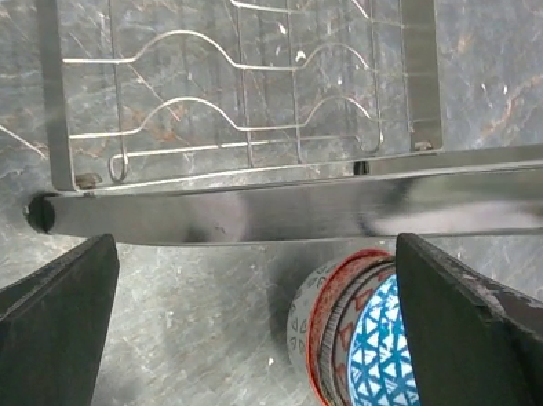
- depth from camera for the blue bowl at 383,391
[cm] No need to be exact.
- 32 centimetres
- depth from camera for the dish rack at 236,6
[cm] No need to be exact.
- 38 centimetres
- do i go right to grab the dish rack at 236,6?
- no
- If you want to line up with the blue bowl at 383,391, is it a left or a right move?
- right
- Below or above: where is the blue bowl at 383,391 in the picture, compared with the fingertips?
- below
